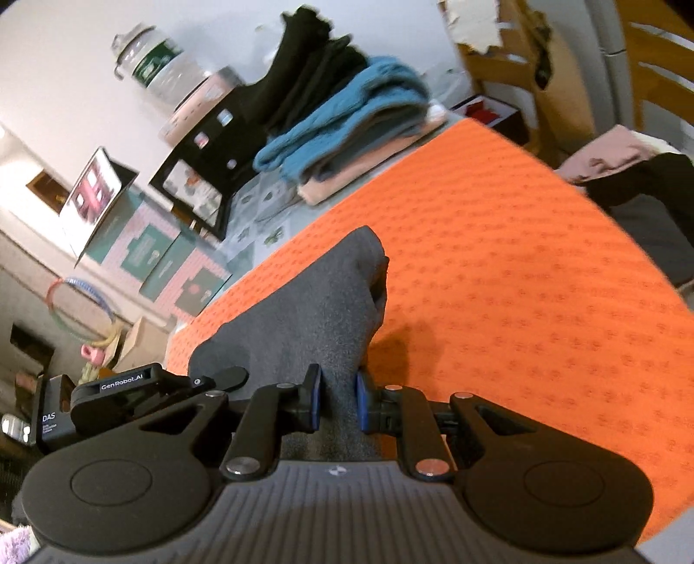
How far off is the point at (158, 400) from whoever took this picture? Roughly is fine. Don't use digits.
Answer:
Nineteen centimetres.
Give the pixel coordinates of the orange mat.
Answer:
(498, 269)
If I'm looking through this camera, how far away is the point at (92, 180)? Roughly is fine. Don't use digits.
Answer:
Fifty centimetres.
